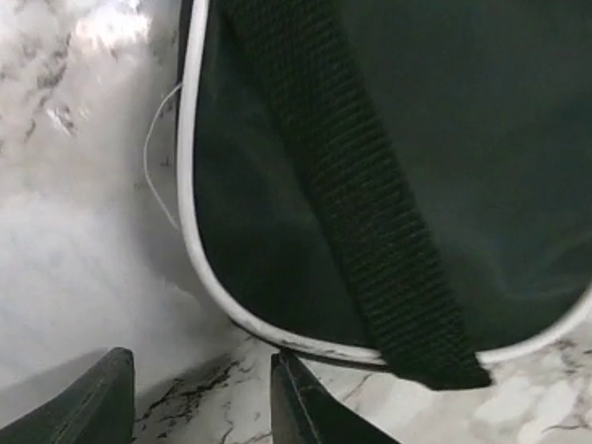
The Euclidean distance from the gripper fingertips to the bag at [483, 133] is 0.080 meters.
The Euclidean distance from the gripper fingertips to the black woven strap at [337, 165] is 0.056 meters.
